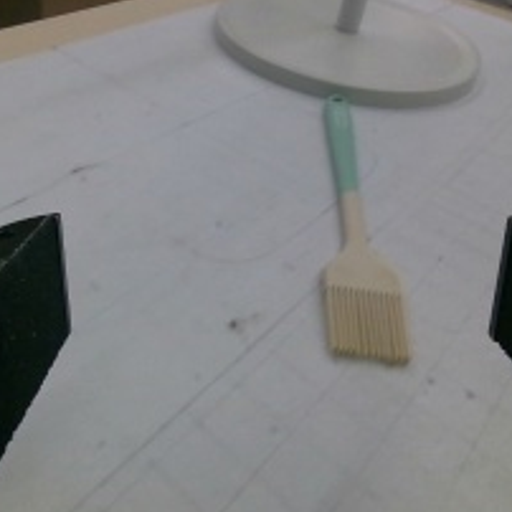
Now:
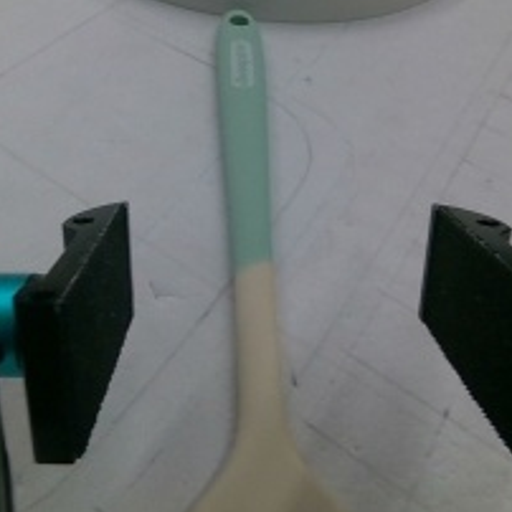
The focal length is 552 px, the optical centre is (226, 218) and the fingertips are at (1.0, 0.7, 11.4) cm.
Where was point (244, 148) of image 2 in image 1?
[343, 154]
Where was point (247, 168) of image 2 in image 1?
[345, 163]
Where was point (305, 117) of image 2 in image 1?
[374, 149]
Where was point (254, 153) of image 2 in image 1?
[349, 157]
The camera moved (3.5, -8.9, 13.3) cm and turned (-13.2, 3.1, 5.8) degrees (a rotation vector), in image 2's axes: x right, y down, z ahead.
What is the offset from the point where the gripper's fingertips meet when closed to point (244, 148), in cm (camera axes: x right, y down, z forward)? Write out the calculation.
In image 1: (343, 154)
Lens distortion: small
Corrected for the turn = (343, 154) rotated by (13.2, -3.1, -5.8) degrees = (304, 10)
Parallax in y = 10 - 148 = -138 px
Pixels from centre = 10 - 218 = -208 px
Depth = (focal length · move down - pixels from centre · move ahead) / parallax = (552 · (-8.9) - (-208) · 13.3) / (-138) = (-4912.8 - (-2766.4)) / (-138) = -2146.4 / (-138) = 15.6 cm
Right of the camera = (x - centre x) · depth / focal length = (244 - 226) · 15.6 / 552 = 0.5 cm
Down from the camera = (y - centre y) · depth / focal length = (148 - 218) · 15.6 / 552 = -2.0 cm
From the fingertips = (right, down, depth) - fingertips = (0.5, -2.0, 15.6) - (1.0, 0.7, 11.4) = (-0.5, -2.7, 4.2) cm
Between the fingers? no
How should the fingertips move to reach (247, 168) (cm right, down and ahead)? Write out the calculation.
In image 1: (345, 163)
Lens distortion: small
Corrected for the turn = (345, 163) rotated by (13.2, -3.1, -5.8) degrees = (306, 20)
Parallax in y = 20 - 168 = -148 px
Pixels from centre = 20 - 218 = -198 px
Depth = (focal length · move down - pixels from centre · move ahead) / parallax = (552 · (-8.9) - (-198) · 13.3) / (-148) = (-4912.8 - (-2633.4)) / (-148) = -2279.4 / (-148) = 15.4 cm
Right of the camera = (x - centre x) · depth / focal length = (247 - 226) · 15.4 / 552 = 0.6 cm
Down from the camera = (y - centre y) · depth / focal length = (168 - 218) · 15.4 / 552 = -1.4 cm
From the fingertips = (right, down, depth) - fingertips = (0.6, -1.4, 15.4) - (1.0, 0.7, 11.4) = (-0.4, -2.1, 4.0) cm
Between the fingers? no
